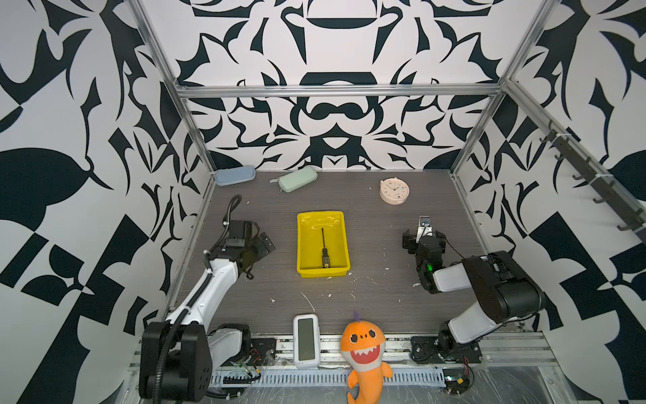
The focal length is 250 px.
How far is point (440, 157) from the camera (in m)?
1.227
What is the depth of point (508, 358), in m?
0.738
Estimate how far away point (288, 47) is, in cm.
85.3
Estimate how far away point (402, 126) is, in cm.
110.8
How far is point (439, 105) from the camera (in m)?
1.025
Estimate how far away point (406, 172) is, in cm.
125.0
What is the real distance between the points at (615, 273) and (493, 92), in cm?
67.9
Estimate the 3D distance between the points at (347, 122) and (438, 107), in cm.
37.1
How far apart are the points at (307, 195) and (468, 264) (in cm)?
75.2
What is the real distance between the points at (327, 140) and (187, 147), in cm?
59.8
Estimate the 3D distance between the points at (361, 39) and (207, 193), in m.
0.931
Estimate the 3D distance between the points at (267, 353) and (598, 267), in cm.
89.0
